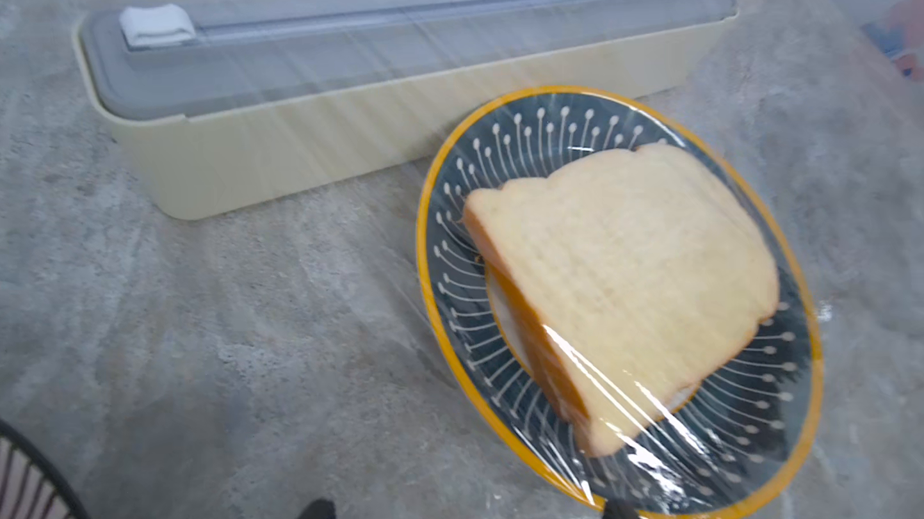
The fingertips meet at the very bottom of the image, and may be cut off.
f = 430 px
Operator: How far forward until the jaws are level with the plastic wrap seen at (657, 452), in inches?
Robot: 2.2
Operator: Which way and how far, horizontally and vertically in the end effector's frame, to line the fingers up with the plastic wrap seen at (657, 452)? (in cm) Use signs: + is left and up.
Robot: -7.2, -4.6
